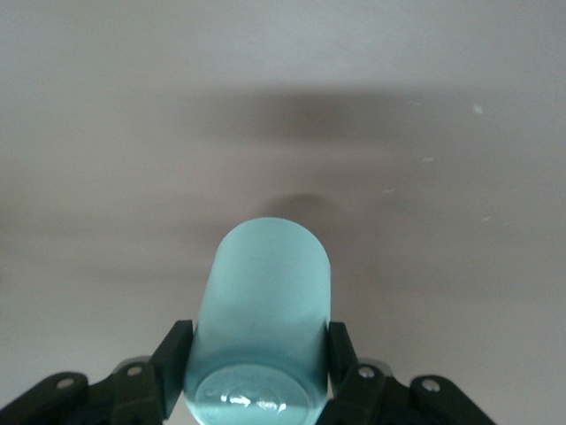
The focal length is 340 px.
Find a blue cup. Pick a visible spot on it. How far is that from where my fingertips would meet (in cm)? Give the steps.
Where the fingertips would meet: pixel (262, 338), depth ≈ 16.4 cm
Blue cup: pixel (256, 367), depth ≈ 12.0 cm
Ahead = object depth − fingertip depth = 12.0 − 16.4 = -4.4 cm
Right of the fingertips ≈ 0.1 cm
Down from the fingertips ≈ -0.6 cm
Straight-line distance = √(ahead² + right² + down²) = √((-4.4)² + 0.1² + (-0.6)²) = 4.4 cm
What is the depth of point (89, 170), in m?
0.264
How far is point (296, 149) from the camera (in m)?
0.241
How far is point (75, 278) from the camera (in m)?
0.311
